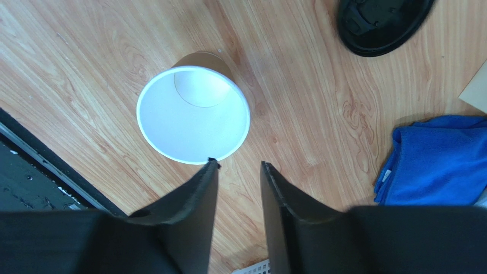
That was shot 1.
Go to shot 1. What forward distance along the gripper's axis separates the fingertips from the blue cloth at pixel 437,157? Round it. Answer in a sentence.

Along the gripper's pointing direction, the blue cloth at pixel 437,157 lies ahead of the fingertips by 0.09 meters.

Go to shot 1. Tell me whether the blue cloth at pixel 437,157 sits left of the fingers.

No

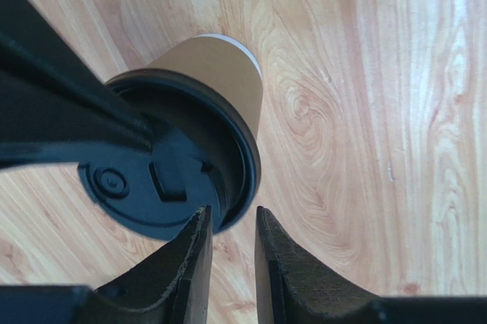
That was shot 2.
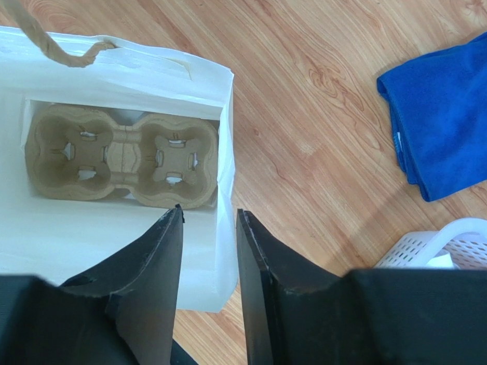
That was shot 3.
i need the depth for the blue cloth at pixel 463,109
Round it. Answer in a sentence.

The camera's distance to the blue cloth at pixel 463,109 comes out to 0.38 meters.

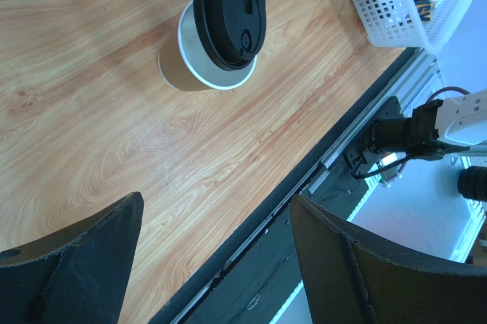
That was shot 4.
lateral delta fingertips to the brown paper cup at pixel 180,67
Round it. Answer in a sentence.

The sideways correction needed to align the end effector with the brown paper cup at pixel 180,67 is 0.04 meters left.

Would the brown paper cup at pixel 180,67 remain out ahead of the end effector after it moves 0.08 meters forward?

Yes

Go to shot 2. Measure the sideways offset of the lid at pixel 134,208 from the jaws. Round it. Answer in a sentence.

The side offset from the fingertips to the lid at pixel 134,208 works out to 0.05 meters left.

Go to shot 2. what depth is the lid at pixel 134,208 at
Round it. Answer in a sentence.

Along the camera's viewing axis, the lid at pixel 134,208 is 0.18 meters out.

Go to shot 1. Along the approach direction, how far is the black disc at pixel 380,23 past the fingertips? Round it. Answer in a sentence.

The remaining forward travel before the fingers are even with the black disc at pixel 380,23 is 0.16 meters.

